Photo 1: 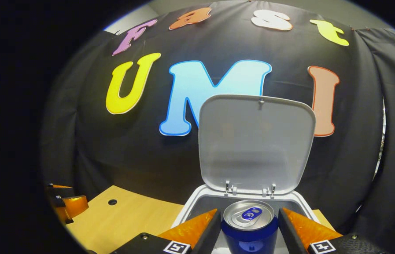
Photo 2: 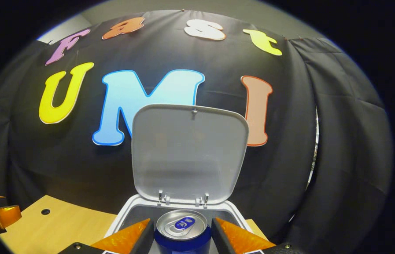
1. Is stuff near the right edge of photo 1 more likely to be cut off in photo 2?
no
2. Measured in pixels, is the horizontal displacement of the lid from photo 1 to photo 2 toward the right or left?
left
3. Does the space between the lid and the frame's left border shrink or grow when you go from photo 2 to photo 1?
grow
